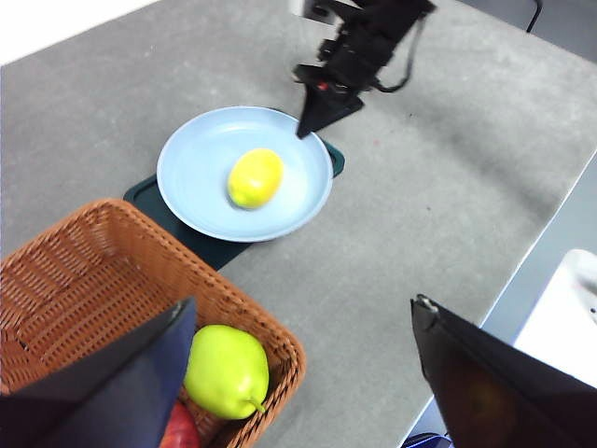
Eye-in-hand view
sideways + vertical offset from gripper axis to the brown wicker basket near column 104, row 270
221 millimeters left / 140 millimeters down
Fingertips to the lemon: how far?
398 millimeters
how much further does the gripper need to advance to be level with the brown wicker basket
308 millimeters
